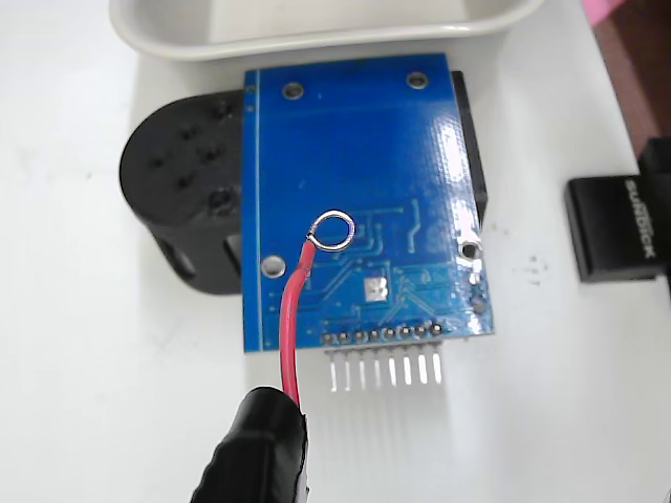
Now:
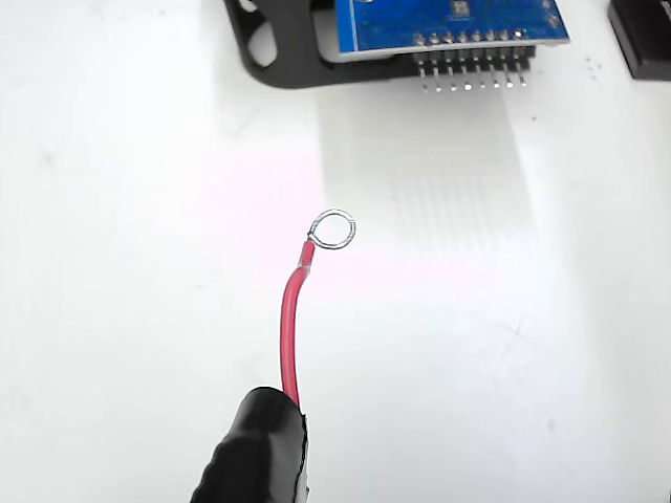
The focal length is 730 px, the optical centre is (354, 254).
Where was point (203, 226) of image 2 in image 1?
[136, 446]
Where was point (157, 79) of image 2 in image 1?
[85, 267]
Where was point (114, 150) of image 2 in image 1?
[49, 348]
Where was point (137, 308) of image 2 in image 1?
out of view
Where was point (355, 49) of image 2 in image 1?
[260, 348]
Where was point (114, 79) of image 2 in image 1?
[44, 260]
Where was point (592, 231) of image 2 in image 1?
[512, 469]
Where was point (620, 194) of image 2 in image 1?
[547, 427]
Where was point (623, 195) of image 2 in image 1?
[550, 428]
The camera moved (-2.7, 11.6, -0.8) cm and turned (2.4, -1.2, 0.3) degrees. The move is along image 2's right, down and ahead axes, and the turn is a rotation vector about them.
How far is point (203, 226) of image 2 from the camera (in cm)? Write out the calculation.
Same point in image 1: (136, 446)
Lens distortion: too large to triangulate
Depth: about 31.9 cm
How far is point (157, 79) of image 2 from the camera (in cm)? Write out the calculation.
Same point in image 1: (85, 267)
Lens distortion: too large to triangulate
Depth: about 36.4 cm
